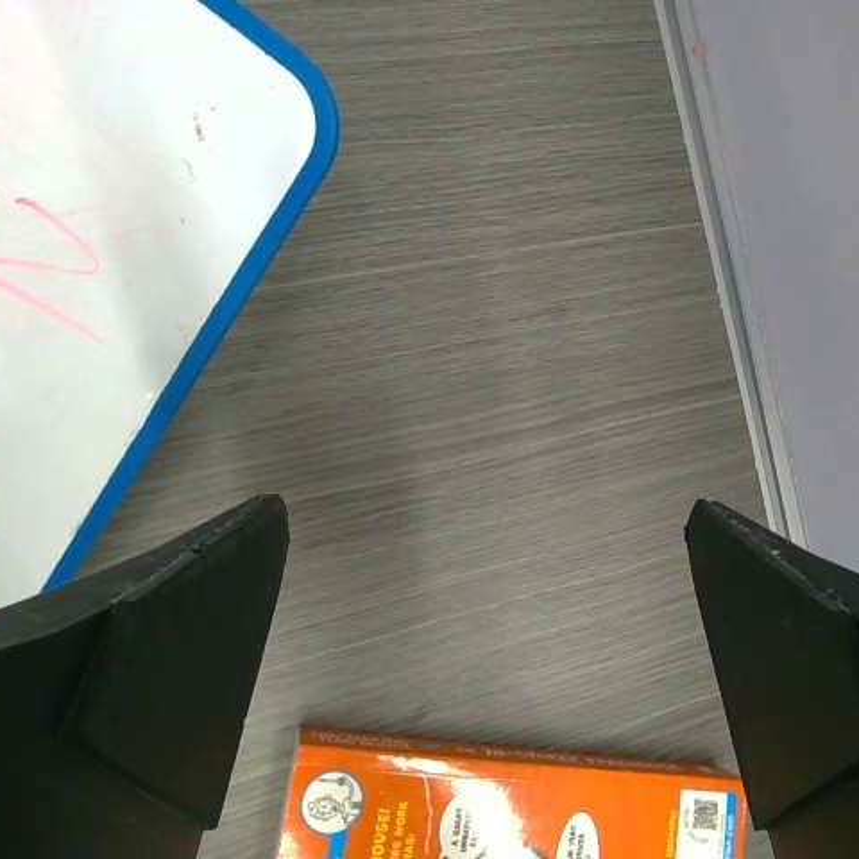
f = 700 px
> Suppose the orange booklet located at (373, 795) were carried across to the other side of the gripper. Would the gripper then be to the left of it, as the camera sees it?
yes
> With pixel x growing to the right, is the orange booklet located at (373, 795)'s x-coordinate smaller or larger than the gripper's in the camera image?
smaller
